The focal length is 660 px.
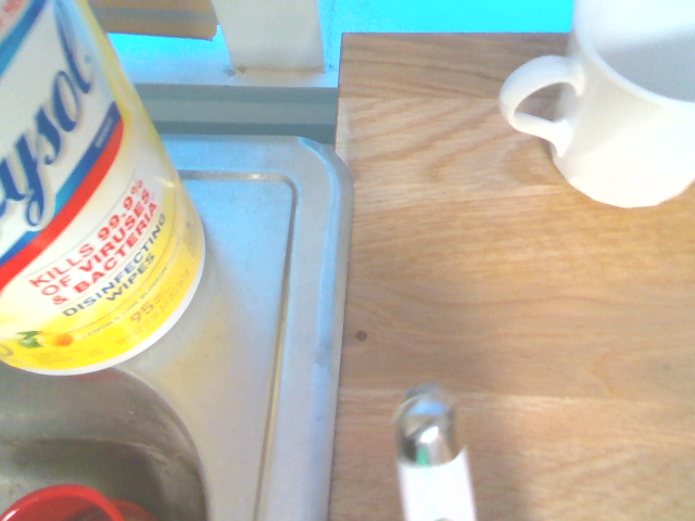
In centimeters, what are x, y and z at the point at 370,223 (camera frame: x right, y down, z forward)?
(1.0, -1.4, 29.5)

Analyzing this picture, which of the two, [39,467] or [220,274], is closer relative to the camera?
[220,274]

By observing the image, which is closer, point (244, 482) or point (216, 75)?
point (244, 482)

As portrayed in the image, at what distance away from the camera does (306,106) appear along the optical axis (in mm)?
428

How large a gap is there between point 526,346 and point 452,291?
0.04 m

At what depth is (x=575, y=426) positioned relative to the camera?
0.840 feet

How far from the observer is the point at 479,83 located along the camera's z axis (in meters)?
0.32

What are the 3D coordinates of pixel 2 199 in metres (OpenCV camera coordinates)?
(-0.086, -0.014, 0.165)

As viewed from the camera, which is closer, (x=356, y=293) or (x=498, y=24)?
(x=356, y=293)

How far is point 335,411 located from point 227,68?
10.19 inches

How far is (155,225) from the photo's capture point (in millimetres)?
227

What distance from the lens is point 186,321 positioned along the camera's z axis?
10.85 inches

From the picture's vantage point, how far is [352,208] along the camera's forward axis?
0.30 m

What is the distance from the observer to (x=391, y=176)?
30.4cm

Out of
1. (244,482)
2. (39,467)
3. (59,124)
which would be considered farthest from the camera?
(39,467)

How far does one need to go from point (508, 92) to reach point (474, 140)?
7.3 centimetres

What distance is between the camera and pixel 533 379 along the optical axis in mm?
264

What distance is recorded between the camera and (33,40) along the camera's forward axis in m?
0.15

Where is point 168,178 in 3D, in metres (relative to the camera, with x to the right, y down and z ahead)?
(-0.064, -0.027, 0.236)

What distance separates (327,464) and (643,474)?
118 millimetres

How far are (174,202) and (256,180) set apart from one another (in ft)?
0.22

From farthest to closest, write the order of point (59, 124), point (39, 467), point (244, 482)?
1. point (39, 467)
2. point (244, 482)
3. point (59, 124)
